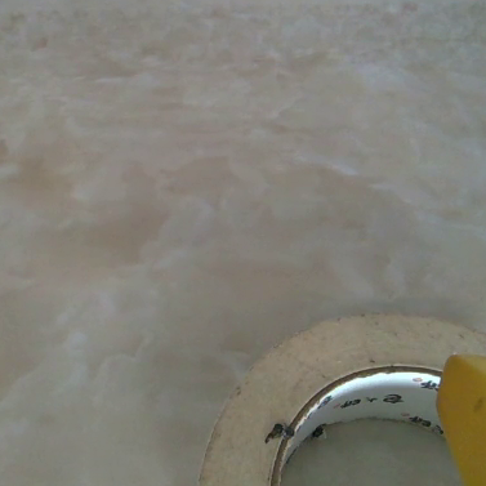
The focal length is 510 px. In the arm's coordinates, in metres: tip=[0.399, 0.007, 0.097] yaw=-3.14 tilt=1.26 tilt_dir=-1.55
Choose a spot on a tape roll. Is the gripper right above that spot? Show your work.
Tape roll: pixel (364, 366)
Spot straight below the gripper: (204, 477)
Offset right in the image ≈ 0.047 m
Offset up in the image ≈ 0.029 m
Image right, in the arm's axes = (cos(yaw), sin(yaw)) = (cos(-3.14), sin(-3.14)) = (-1.000, -0.002)
Image up, in the arm's axes = (-sin(yaw), cos(yaw)) = (0.002, -1.000)
Move = offset right * image right + offset up * image up = 0.047 * (-1.000, -0.002) + 0.029 * (0.002, -1.000) = (-0.047, -0.029) m
Goal = tip + move = (0.399, 0.007) + (-0.047, -0.029) = (0.352, -0.022) m
Distance to move = sqrt((-0.047)^2 + (-0.029)^2) = 0.055 m
Lined up (within 0.02 m)? 0.055 >= 0.02, so no
